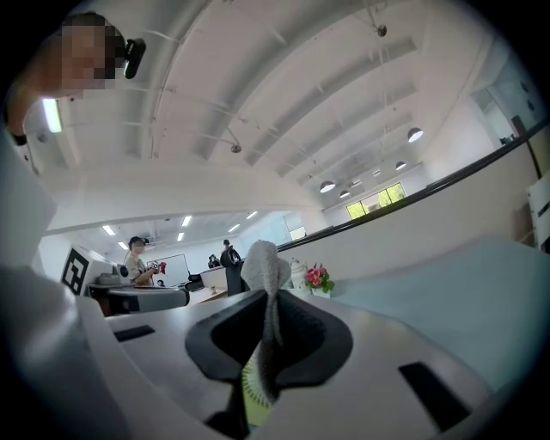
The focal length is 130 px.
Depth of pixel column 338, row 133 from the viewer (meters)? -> 3.309
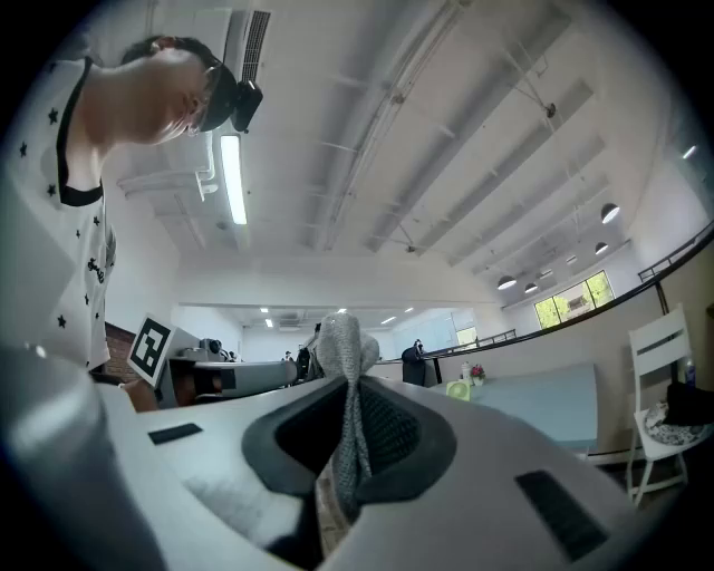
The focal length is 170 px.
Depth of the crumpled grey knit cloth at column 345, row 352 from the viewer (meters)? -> 0.103
